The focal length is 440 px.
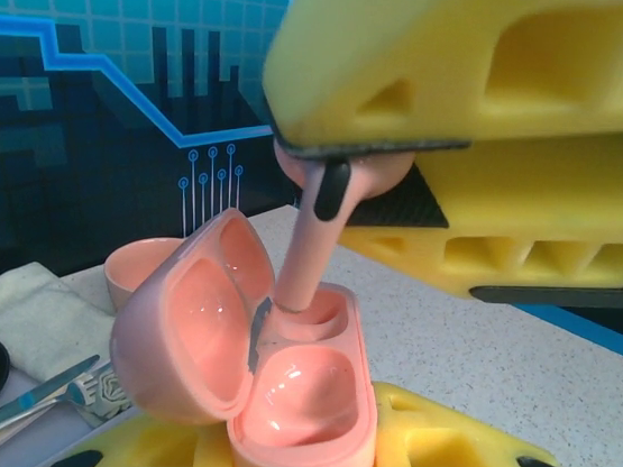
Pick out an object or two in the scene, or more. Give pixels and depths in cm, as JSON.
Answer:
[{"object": "pink case", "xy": [302, 406], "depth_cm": 6.5}, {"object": "earbud", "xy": [305, 243], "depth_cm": 5.9}]

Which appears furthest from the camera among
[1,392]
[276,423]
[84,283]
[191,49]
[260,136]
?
[260,136]

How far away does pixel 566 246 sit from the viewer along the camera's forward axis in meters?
0.07

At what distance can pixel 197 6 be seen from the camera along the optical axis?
0.57 metres

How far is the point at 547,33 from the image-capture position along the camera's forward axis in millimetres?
42

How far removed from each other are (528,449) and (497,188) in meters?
0.04

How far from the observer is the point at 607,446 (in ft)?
1.33

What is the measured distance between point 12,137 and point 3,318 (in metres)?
0.19

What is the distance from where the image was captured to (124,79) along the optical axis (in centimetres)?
53.1

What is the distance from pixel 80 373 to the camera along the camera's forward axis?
15.09 inches

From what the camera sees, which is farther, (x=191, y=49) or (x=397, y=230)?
(x=191, y=49)

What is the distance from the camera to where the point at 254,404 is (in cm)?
6.2

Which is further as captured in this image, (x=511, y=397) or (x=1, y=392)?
(x=511, y=397)

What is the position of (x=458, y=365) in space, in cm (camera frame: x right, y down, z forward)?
(16.4, 14.7, 48.5)

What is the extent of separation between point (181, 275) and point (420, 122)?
38mm

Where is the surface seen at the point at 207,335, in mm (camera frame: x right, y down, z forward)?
(-15, 15, 64)

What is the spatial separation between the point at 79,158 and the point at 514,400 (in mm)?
560

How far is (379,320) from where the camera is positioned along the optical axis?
21.40 inches
